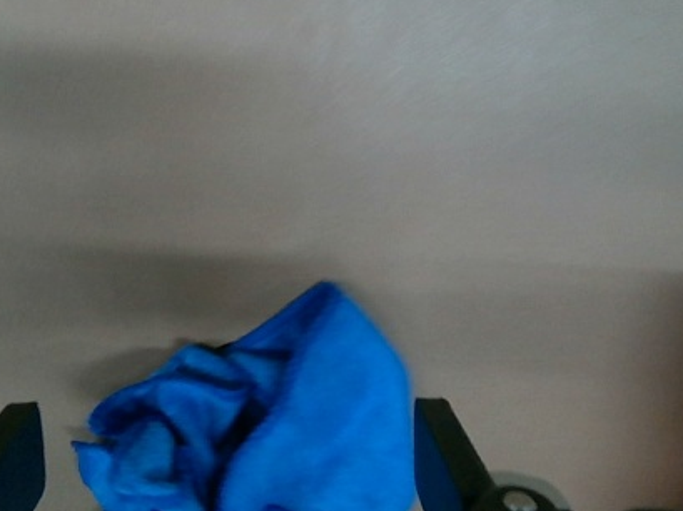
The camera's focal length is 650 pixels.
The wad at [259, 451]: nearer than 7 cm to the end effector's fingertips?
no
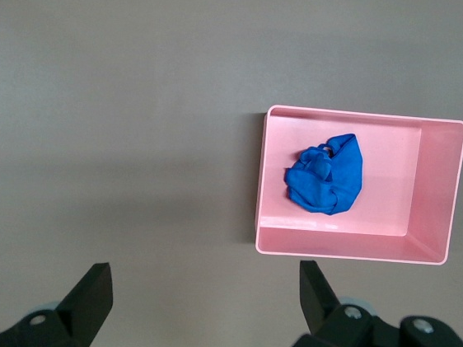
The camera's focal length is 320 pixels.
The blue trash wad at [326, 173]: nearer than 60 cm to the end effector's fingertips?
yes
